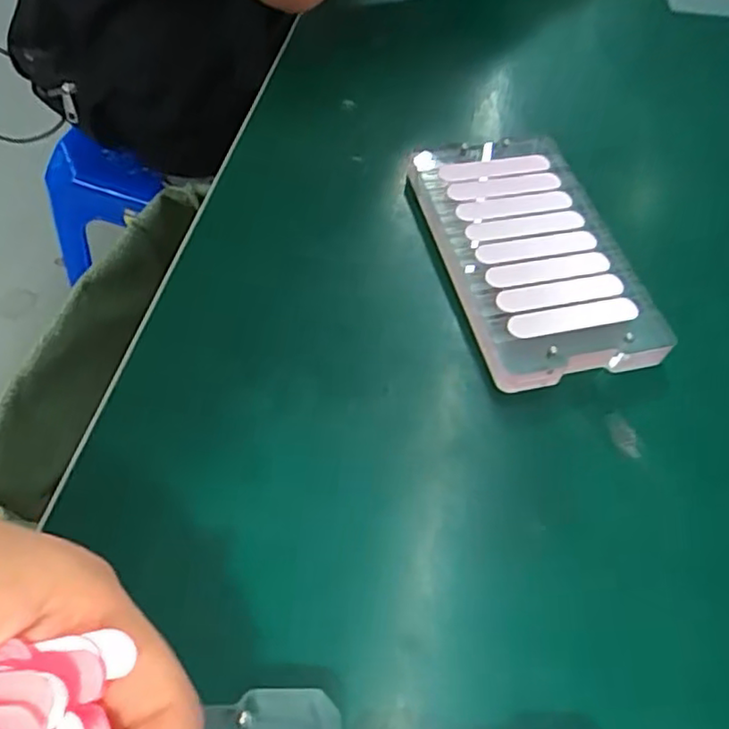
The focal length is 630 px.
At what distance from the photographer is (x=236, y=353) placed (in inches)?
8.89

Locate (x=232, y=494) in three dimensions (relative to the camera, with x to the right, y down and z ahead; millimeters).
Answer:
(-41, 40, 196)

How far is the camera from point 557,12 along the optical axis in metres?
0.408

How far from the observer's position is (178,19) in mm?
491

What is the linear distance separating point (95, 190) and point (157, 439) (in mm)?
603

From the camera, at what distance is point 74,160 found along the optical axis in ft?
2.354

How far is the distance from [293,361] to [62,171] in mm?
621

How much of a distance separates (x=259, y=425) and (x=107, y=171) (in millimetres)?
621

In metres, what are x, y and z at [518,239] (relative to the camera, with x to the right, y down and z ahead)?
(0.062, -0.050, 0.254)

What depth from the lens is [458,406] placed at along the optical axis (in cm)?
22.6

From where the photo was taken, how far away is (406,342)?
233mm

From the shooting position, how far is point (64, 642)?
0.123 m

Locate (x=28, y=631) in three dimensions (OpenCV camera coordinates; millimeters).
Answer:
(-67, 53, 126)

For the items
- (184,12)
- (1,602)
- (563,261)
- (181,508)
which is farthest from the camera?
(184,12)

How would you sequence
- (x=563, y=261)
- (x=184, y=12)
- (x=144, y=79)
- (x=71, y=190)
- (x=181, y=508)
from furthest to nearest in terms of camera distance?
(x=71, y=190) > (x=144, y=79) > (x=184, y=12) > (x=563, y=261) > (x=181, y=508)

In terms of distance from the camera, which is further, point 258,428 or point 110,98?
point 110,98

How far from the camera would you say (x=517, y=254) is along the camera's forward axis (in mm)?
250

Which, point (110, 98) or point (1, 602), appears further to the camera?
point (110, 98)

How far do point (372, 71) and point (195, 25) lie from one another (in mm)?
161

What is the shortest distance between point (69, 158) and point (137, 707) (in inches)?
28.24

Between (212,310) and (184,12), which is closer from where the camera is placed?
(212,310)

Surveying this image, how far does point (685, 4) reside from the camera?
406 mm
